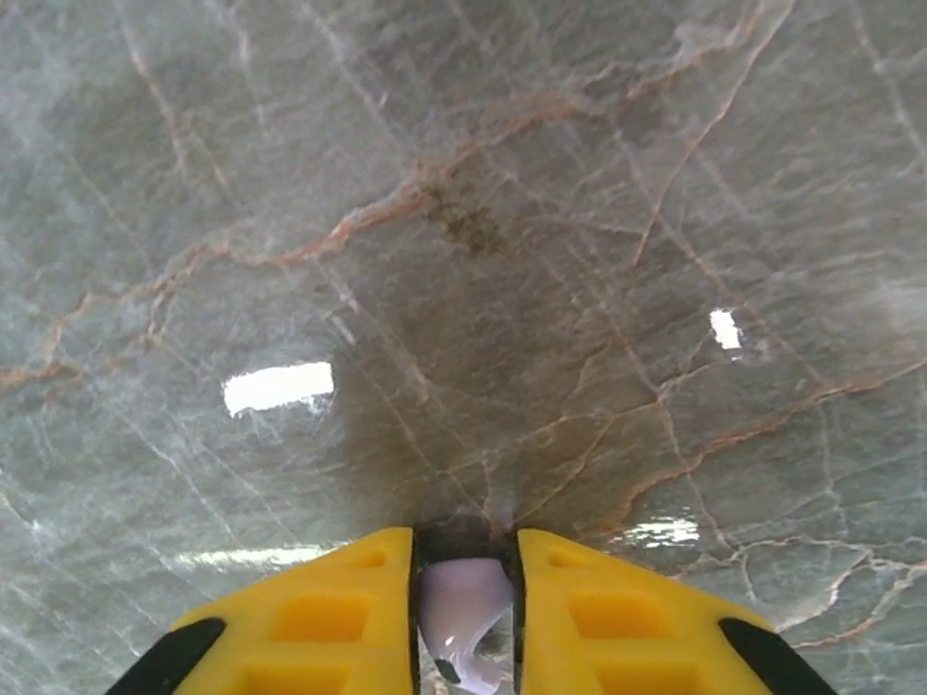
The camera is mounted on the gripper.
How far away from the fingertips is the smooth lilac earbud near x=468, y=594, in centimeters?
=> 0.6 cm
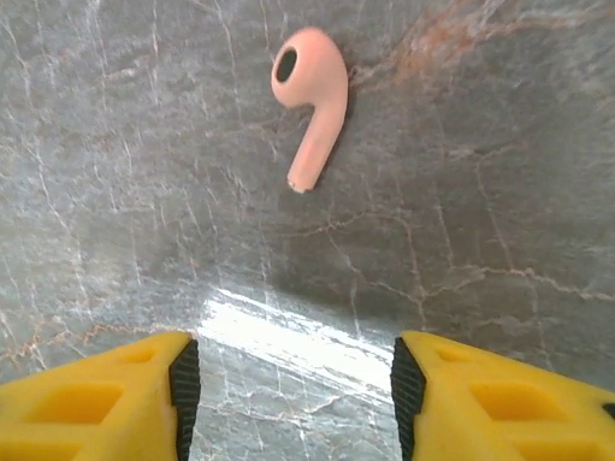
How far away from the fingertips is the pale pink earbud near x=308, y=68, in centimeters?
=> 5.7 cm
